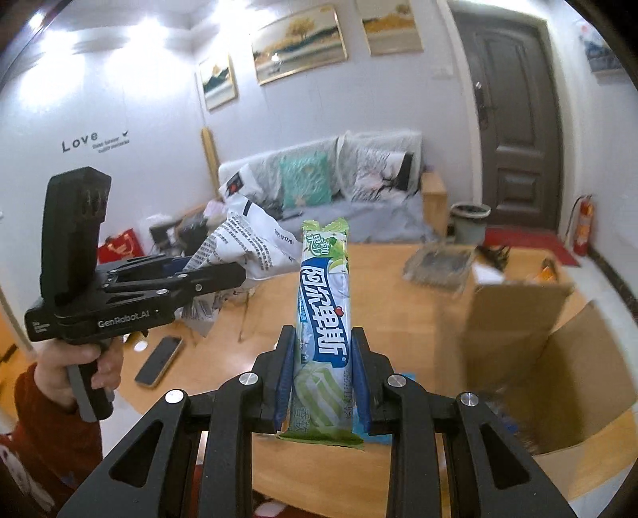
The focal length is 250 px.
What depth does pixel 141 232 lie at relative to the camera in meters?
1.518

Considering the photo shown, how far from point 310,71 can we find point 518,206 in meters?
2.087

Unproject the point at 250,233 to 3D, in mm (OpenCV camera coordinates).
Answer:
(-47, -26, 165)

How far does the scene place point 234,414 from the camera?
0.061 meters

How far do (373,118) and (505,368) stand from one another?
1818 mm

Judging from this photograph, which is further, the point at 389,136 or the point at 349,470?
the point at 389,136

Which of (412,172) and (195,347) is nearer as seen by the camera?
(195,347)

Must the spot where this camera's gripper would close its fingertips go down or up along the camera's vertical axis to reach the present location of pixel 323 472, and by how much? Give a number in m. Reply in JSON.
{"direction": "down", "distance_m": 0.213}

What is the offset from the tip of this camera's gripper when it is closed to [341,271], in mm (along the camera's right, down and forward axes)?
(13, -36, 11)

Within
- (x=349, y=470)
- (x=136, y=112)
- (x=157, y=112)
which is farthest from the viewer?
(x=157, y=112)

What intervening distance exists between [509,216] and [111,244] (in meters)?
3.156

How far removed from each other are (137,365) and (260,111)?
2137 millimetres

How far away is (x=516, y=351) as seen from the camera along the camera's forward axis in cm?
22.2

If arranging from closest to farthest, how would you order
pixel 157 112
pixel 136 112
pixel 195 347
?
pixel 195 347, pixel 136 112, pixel 157 112

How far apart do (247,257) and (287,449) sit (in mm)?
268

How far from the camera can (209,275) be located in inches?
5.94

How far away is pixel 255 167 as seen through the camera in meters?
1.961

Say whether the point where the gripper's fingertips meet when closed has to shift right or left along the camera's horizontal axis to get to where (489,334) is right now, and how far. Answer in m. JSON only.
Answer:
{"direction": "right", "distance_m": 0.200}

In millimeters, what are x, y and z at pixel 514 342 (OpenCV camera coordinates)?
(240, 87, 219)

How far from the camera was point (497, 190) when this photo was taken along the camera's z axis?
1587mm

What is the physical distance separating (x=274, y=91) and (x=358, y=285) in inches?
77.19

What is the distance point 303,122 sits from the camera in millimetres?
1737

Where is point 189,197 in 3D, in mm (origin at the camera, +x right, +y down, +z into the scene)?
(-1234, -707, 2056)

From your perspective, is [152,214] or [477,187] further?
[152,214]

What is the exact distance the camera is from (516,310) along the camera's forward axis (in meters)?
0.200

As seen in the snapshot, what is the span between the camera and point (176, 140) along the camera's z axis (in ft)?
5.899

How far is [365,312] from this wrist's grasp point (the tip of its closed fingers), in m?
0.382
